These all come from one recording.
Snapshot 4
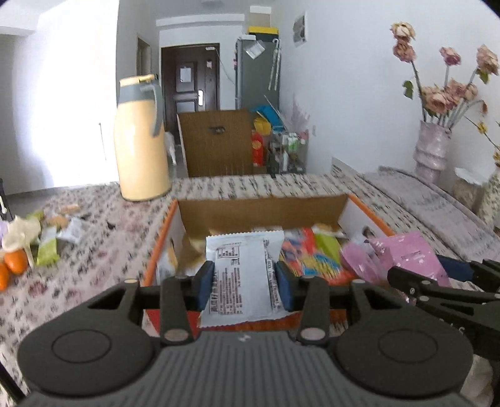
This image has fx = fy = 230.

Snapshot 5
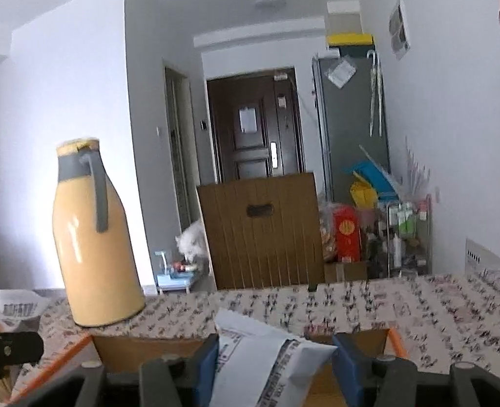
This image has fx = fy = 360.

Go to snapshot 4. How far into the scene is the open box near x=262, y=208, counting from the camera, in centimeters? 41.2 centimetres.
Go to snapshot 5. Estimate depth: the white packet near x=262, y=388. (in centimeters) 10.4 centimetres.
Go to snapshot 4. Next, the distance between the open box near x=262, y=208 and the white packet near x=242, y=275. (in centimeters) 27.7 centimetres.
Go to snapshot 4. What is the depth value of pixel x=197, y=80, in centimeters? 410.4 centimetres.
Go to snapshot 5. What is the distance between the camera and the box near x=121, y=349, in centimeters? 35.4 centimetres.
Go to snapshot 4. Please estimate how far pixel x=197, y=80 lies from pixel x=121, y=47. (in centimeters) 226.4 centimetres.
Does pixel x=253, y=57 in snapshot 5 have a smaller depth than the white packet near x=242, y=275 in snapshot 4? No.
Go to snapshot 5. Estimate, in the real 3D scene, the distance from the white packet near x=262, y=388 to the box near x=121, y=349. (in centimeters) 30.5 centimetres.
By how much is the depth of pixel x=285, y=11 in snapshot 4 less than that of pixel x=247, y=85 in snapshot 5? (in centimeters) 267.4 centimetres.
